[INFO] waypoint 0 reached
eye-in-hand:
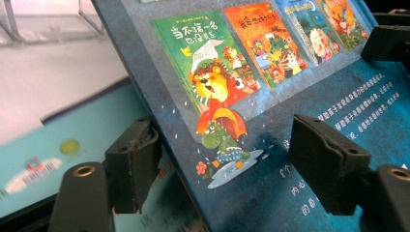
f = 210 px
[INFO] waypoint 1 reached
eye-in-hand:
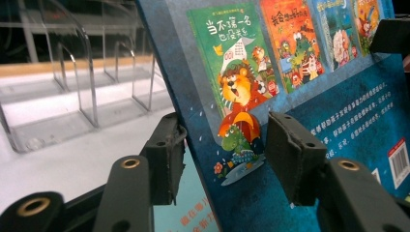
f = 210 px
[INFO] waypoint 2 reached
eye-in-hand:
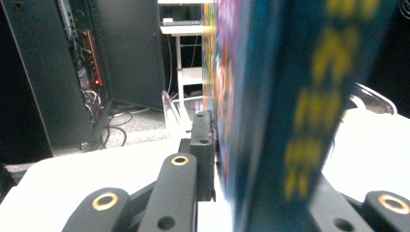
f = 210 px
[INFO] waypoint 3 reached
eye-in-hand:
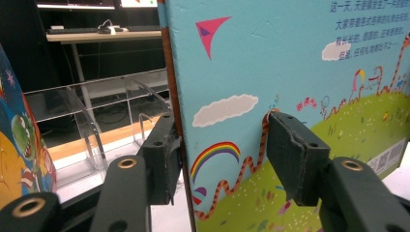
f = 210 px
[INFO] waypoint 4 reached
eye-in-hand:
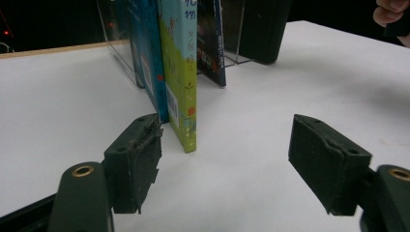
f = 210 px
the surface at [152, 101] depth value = 28.0 cm
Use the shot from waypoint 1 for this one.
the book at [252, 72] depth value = 13.4 cm
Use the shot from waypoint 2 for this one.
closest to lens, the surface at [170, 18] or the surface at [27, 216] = the surface at [27, 216]
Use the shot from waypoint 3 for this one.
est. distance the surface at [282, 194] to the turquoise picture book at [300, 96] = 7.0 cm
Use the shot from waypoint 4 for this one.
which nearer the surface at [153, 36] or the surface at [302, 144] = the surface at [302, 144]
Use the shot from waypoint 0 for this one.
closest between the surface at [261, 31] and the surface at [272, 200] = the surface at [272, 200]
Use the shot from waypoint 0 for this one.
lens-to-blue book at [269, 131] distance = 13.4 cm
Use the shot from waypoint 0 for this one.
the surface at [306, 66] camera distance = 16.3 cm
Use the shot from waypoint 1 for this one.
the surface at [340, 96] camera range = 17.4 cm
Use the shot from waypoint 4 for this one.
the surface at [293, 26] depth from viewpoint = 68.7 cm
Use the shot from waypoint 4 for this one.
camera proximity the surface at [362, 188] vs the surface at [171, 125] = the surface at [362, 188]
